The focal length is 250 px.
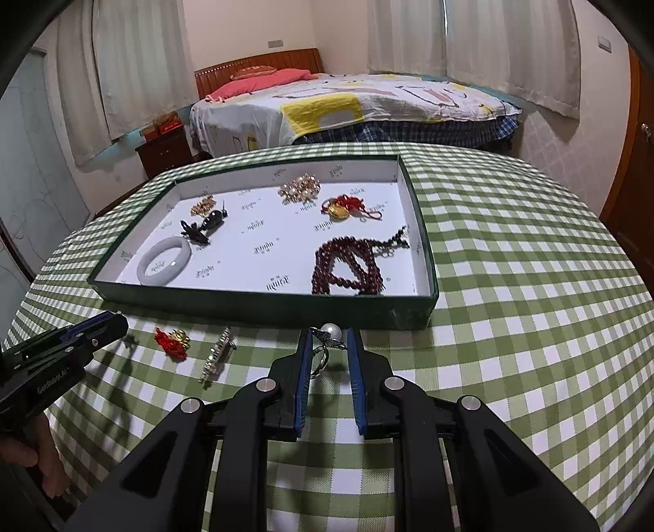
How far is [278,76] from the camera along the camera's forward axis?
5.364ft

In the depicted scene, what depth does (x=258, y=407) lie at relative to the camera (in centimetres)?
6.7

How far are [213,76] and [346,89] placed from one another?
6.452 ft

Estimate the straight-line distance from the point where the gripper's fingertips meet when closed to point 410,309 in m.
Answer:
0.047

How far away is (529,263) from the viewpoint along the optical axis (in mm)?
179

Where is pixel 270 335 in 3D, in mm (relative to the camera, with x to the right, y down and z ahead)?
(-40, 41, 162)

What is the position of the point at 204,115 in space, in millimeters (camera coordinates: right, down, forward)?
(-847, -1066, 1281)

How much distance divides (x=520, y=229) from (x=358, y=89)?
28.09 inches

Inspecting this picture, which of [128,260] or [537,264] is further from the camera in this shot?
[128,260]

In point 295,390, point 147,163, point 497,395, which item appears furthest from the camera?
point 147,163

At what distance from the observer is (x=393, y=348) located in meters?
0.147

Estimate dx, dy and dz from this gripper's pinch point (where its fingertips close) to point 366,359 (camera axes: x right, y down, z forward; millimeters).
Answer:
(13, -3, -34)

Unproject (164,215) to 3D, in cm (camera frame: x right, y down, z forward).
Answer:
(-24.4, -8.6, 30.4)

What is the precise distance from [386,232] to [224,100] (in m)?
1.986

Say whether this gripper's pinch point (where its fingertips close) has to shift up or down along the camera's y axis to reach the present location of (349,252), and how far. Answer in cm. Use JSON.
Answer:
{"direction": "up", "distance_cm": 5.3}

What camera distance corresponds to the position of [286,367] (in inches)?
3.59

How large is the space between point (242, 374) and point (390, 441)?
97mm

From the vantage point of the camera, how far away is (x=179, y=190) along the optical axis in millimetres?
328

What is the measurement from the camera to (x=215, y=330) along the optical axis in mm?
167

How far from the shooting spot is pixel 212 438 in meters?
0.061

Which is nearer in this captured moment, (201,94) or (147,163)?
(147,163)

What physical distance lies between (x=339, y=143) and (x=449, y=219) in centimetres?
34.0

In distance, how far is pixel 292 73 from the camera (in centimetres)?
167.8

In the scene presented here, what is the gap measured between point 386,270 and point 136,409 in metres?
0.221

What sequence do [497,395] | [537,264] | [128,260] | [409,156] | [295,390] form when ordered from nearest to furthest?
[295,390] < [497,395] < [537,264] < [128,260] < [409,156]

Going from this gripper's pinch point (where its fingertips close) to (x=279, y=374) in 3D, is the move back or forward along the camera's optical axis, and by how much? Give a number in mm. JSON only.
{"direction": "back", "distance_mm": 42}
